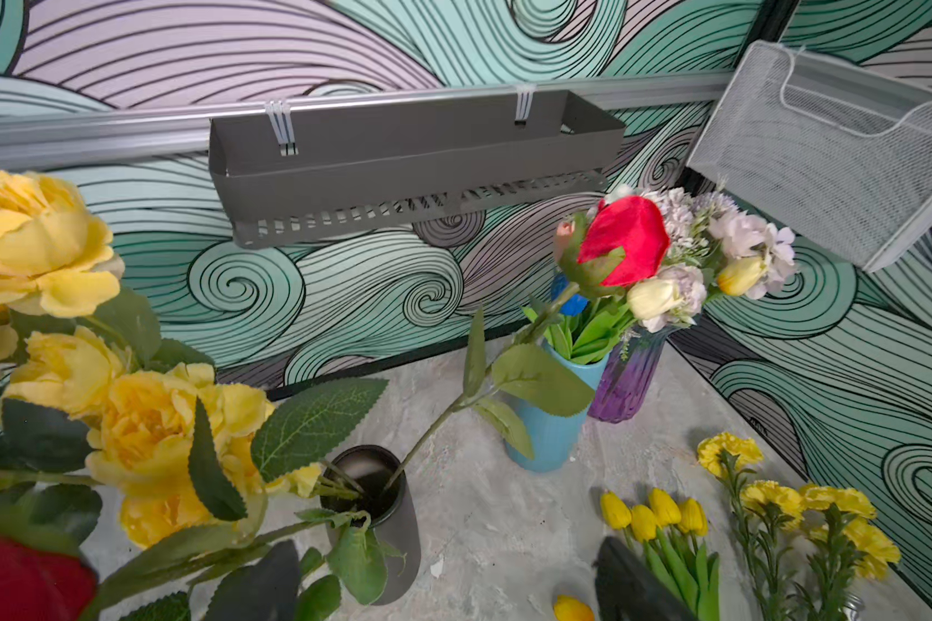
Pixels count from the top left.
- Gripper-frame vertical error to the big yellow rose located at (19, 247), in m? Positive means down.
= -0.055
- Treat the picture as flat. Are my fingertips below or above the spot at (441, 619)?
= Above.
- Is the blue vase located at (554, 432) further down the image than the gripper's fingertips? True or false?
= False.
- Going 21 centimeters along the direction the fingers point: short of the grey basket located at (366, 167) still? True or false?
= True.
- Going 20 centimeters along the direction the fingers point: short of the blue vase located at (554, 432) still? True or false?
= True.
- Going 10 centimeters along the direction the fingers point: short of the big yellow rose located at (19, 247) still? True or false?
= False.
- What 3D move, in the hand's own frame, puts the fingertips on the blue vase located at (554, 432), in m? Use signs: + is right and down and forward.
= [0.140, 0.231, 0.317]
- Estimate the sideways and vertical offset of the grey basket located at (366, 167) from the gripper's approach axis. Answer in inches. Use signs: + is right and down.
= [-2.6, -2.7]
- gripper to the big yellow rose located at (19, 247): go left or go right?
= left
